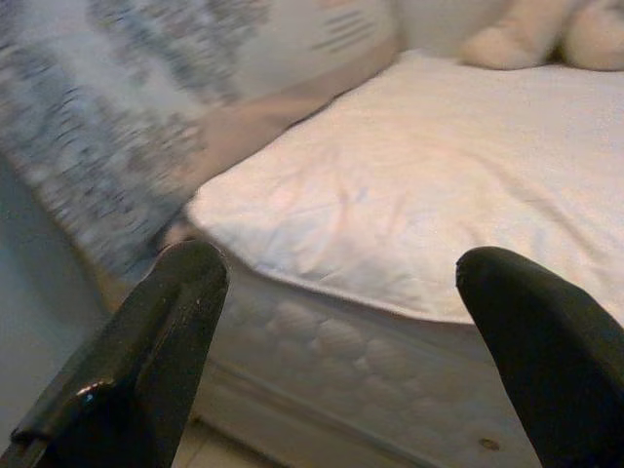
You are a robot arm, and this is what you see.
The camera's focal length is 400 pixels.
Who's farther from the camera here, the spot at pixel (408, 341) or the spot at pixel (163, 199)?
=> spot at pixel (163, 199)
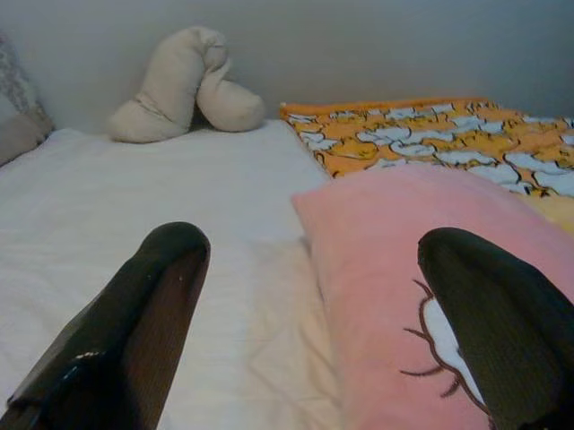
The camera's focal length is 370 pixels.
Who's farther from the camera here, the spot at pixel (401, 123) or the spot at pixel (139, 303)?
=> spot at pixel (401, 123)
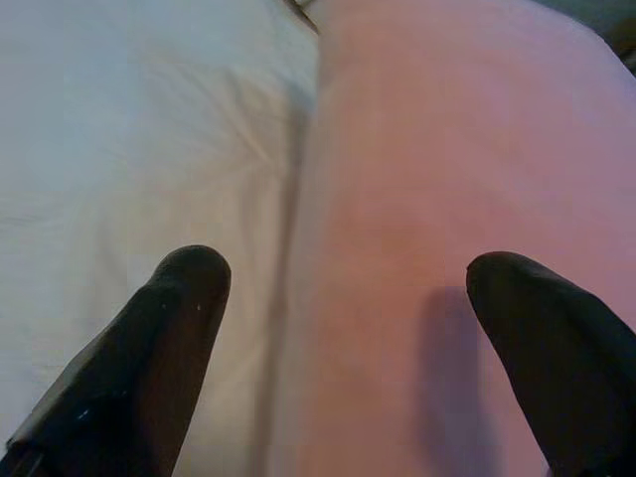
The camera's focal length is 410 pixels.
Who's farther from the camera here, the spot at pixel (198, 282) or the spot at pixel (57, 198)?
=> spot at pixel (57, 198)
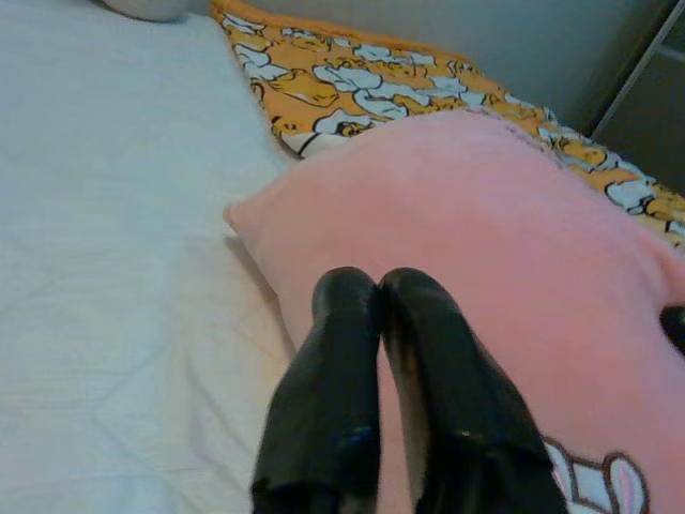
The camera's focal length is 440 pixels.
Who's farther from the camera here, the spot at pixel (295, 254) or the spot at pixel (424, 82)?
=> spot at pixel (424, 82)
